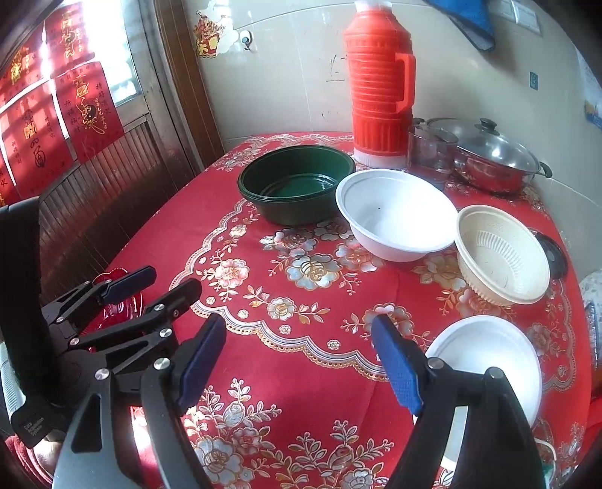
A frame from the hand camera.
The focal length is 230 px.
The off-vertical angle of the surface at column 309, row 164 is 10°.
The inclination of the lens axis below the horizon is 44°.
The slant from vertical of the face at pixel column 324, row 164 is 10°.
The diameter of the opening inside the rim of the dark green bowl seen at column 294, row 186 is 0.16 meters.
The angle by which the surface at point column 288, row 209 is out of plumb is 21°.
